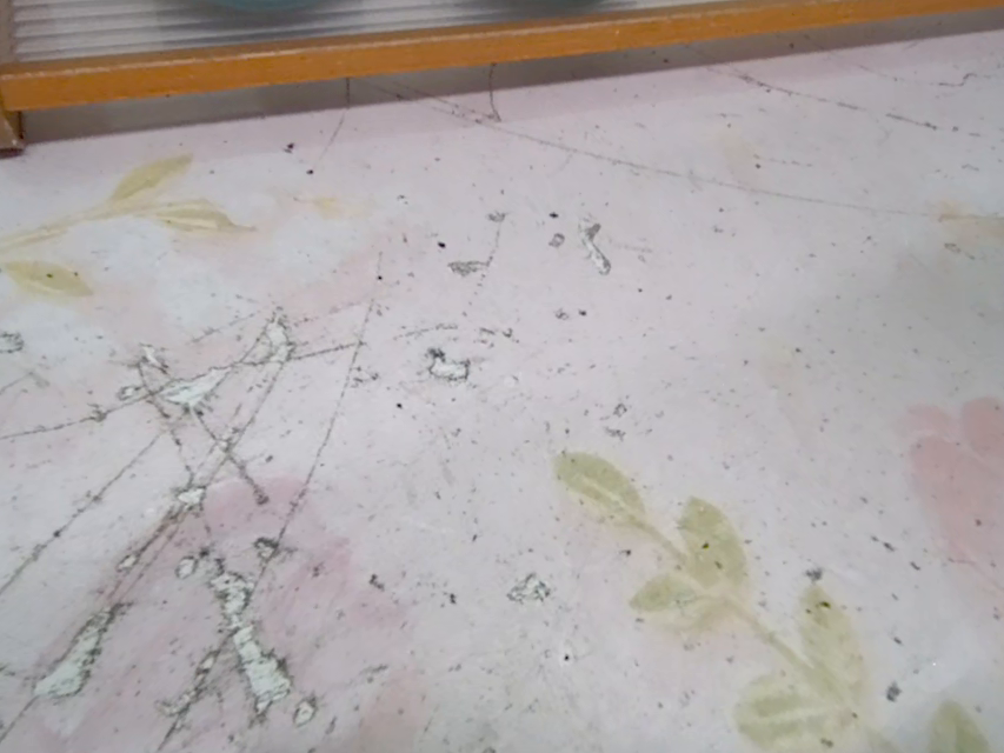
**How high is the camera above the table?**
approximately 158 millimetres

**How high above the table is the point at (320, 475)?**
approximately 0 millimetres

